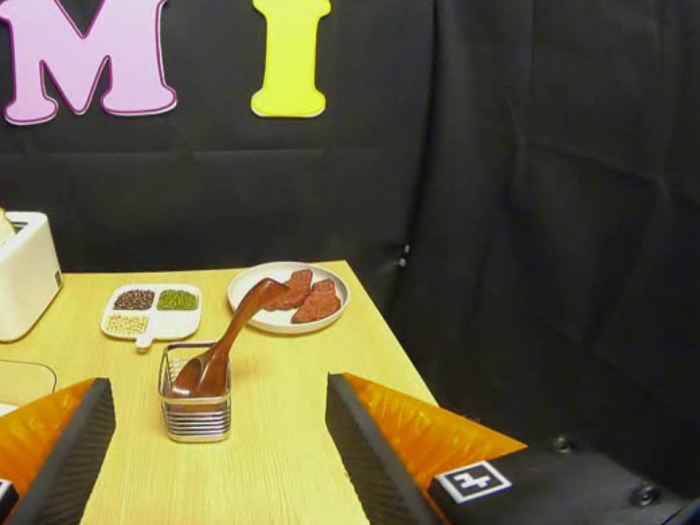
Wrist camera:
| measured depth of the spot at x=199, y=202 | 0.836 m |
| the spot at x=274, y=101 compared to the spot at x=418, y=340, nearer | the spot at x=274, y=101 |
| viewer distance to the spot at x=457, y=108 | 0.883 m |
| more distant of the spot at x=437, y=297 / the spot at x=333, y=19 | the spot at x=437, y=297 |
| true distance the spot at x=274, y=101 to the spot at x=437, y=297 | 0.632 m |
